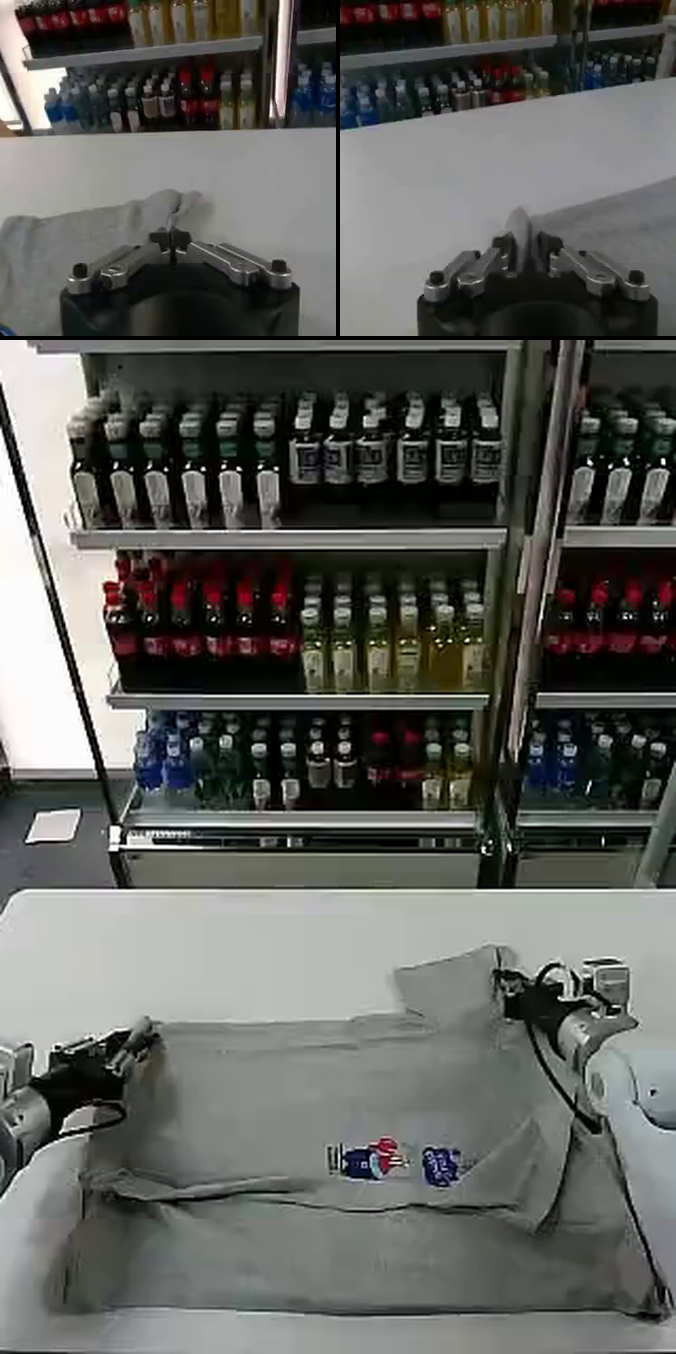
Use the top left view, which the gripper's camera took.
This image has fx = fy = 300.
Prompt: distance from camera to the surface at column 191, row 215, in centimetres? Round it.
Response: 24 centimetres.

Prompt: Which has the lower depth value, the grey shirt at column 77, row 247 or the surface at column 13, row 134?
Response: The grey shirt at column 77, row 247.

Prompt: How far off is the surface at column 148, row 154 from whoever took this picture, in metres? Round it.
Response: 0.33 metres.

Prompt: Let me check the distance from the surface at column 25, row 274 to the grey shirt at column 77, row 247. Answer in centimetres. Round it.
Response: 4 centimetres.

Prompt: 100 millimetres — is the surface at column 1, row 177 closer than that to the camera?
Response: No.

